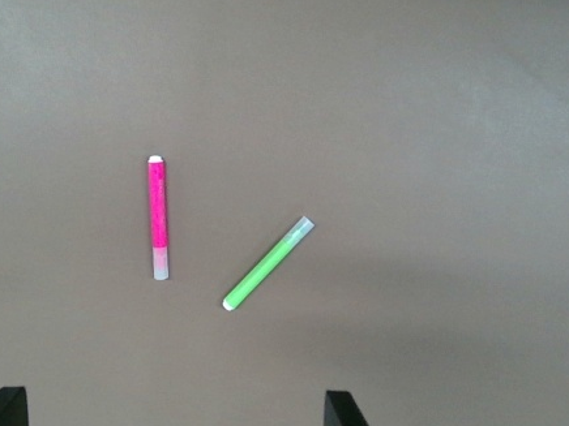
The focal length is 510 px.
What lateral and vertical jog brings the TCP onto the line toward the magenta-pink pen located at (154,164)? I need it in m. Left by 0.048 metres / up by 0.074 metres.
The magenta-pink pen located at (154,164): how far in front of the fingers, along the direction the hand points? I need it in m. 0.371 metres.
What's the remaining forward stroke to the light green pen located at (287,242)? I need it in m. 0.379 metres.
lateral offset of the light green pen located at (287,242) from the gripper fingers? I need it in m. Right by 0.093 metres.
